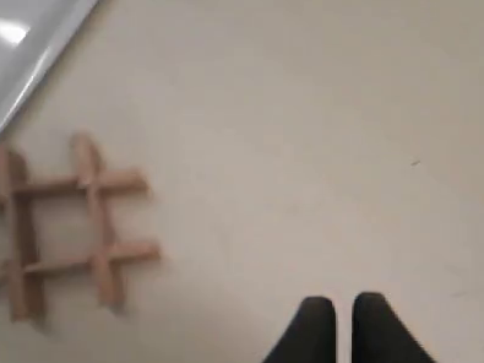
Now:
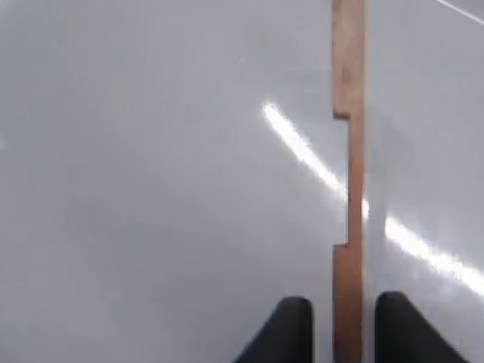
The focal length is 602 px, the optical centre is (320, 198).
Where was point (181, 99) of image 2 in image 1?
out of view
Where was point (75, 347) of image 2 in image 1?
out of view
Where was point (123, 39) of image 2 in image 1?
out of view
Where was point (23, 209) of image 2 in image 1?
out of view
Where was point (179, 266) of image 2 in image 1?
out of view
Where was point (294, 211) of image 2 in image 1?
out of view
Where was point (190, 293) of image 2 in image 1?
out of view
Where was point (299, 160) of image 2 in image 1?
out of view
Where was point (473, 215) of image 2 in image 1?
out of view
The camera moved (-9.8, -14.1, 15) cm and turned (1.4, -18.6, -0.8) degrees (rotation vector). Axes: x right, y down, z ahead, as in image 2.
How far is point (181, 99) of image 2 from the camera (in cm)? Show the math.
Same point in image 1: out of view, so can't triangulate
Estimated depth ~ 19.3 cm
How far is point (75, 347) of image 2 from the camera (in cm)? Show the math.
Same point in image 1: out of view, so can't triangulate
Estimated depth ~ 18.1 cm
